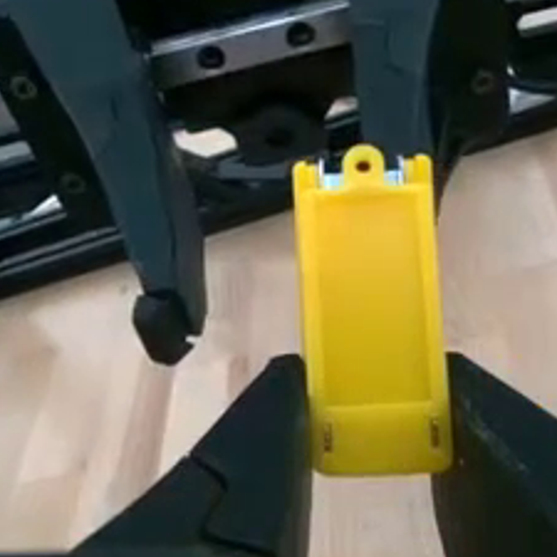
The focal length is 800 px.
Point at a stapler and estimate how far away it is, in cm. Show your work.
Position in the image: (375, 315)
Edge pixels: (358, 147), (382, 472)
Apparent span = √((382 - 358)² + (472 - 147)²) = 326 px
True span ≈ 3.9 cm
Distance = focal length × true span / apparent span = 800 × 3.9 / 326 = 9.6 cm
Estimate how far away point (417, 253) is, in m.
0.094
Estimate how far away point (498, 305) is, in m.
0.412
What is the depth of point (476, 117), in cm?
17.3
